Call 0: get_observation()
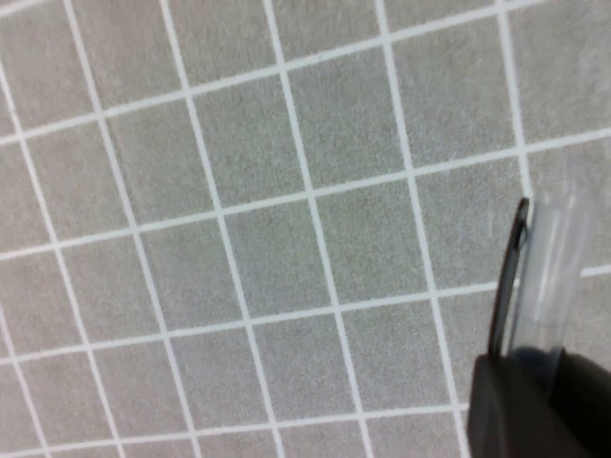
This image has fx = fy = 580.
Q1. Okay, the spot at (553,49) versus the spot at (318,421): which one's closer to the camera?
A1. The spot at (553,49).

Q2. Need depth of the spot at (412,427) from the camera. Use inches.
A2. Approx. 9.5 in.

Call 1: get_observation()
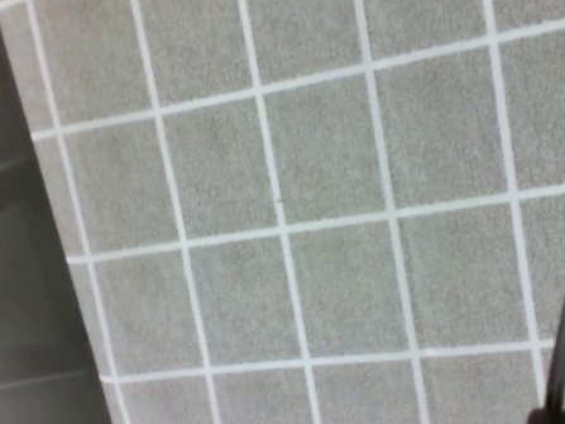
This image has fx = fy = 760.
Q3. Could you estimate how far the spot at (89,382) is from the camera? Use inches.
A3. Approx. 17.5 in.

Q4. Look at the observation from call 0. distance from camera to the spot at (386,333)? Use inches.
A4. Approx. 9.2 in.

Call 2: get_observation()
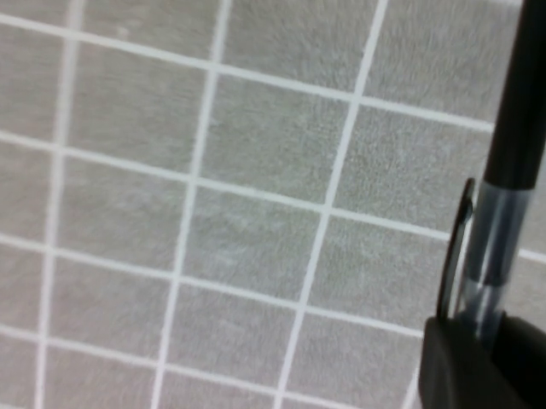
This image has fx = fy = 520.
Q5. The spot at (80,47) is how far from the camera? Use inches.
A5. Approx. 7.0 in.

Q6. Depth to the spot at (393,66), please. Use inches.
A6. Approx. 6.7 in.

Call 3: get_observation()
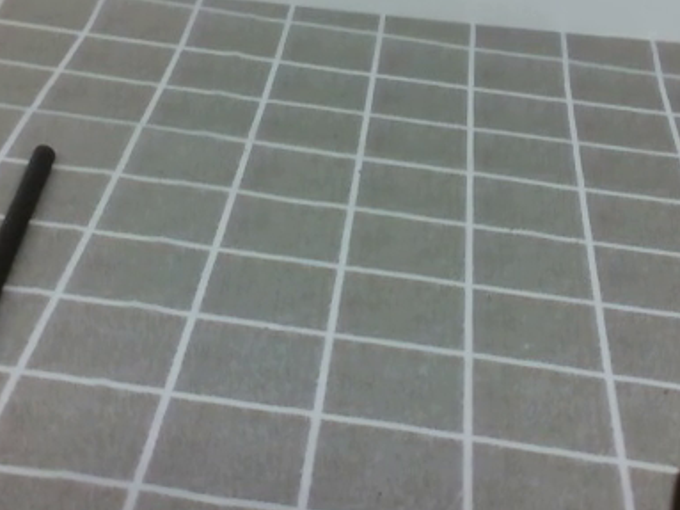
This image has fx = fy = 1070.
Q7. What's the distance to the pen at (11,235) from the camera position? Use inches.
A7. Approx. 15.3 in.

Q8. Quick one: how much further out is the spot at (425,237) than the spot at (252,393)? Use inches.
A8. Approx. 3.0 in.

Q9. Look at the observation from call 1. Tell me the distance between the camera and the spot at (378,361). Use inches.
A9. Approx. 10.2 in.

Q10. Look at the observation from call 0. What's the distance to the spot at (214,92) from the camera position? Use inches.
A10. Approx. 8.8 in.

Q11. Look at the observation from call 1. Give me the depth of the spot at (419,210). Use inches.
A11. Approx. 9.8 in.

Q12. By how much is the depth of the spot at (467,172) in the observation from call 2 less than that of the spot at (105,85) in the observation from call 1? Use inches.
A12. 4.1 in.

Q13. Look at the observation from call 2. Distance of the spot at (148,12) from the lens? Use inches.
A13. Approx. 6.8 in.

